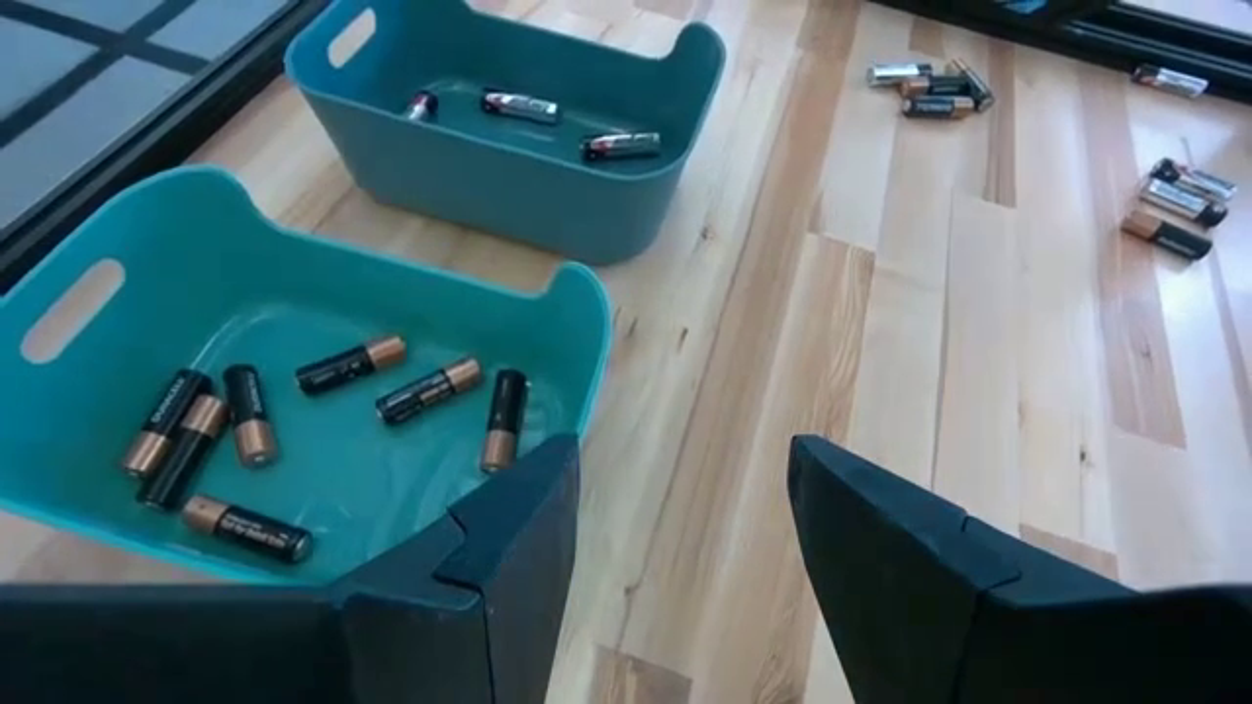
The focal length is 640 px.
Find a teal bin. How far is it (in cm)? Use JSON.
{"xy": [480, 169], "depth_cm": 30.6}
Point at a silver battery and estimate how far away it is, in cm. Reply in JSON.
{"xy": [1170, 81], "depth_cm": 51.2}
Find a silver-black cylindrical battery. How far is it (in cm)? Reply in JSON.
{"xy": [889, 75], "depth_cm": 47.5}
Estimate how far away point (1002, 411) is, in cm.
33.4
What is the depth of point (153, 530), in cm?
25.1
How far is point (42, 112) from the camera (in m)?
1.440
